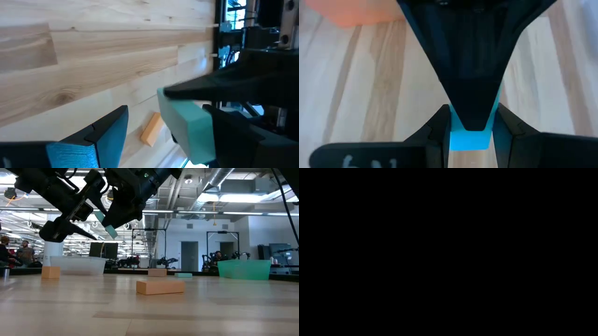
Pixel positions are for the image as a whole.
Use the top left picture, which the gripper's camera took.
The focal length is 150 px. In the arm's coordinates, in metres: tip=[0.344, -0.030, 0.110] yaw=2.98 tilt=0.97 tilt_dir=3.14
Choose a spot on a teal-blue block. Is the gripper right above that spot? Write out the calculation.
Teal-blue block: at (187, 126)
Going straight down, the gripper lands at: (77, 89)
Offset right in the image ≈ -0.018 m, ignoring height (the point only appears right of the landing spot because of the viewpoint)
Offset up in the image ≈ 0.003 m
Image right, in the arm's axes = (cos(yaw), sin(yaw)) = (cos(2.98), sin(2.98)) = (-0.987, 0.161)
Image up, in the arm's axes = (-sin(yaw), cos(yaw)) = (-0.161, -0.987)
Move = offset right · image right + offset up · image up = -0.018 · (-0.987, 0.161) + 0.003 · (-0.161, -0.987) = (0.017, -0.006) m
Goal = tip + move = (0.344, -0.030) + (0.017, -0.006) = (0.361, -0.036) m
Distance to move = √(0.017² + (-0.006)²) = 0.018 m
Lined up (within 0.02 m)? 0.018 < 0.02, so yes
